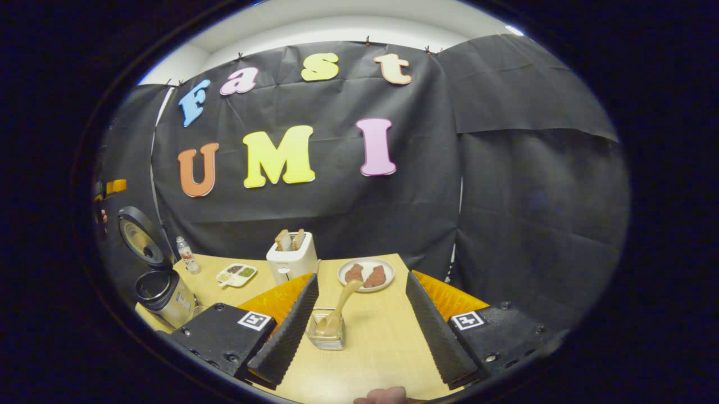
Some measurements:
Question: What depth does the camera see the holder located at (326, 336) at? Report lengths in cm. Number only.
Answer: 27.4

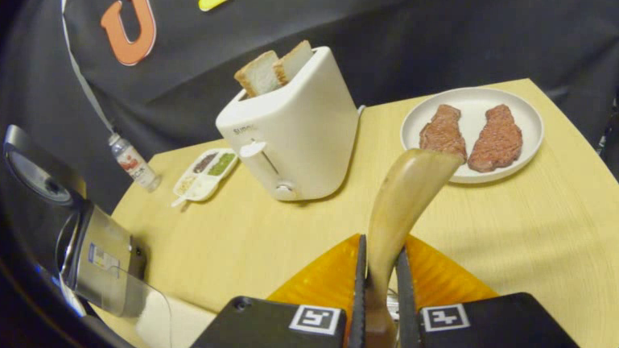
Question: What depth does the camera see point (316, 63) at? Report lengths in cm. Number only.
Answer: 33.3

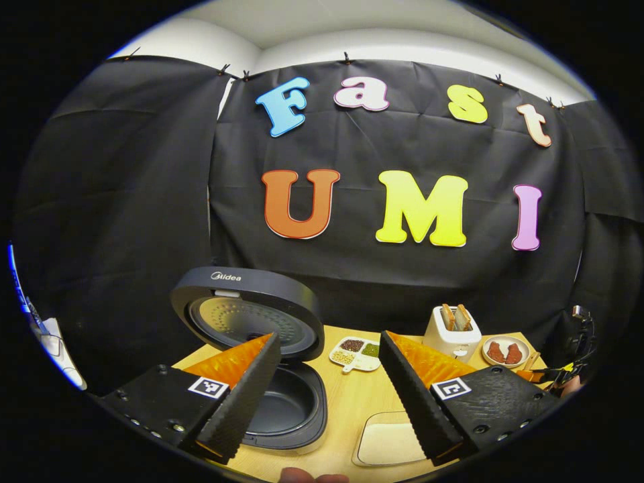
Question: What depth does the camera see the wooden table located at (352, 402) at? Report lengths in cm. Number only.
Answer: 34.2

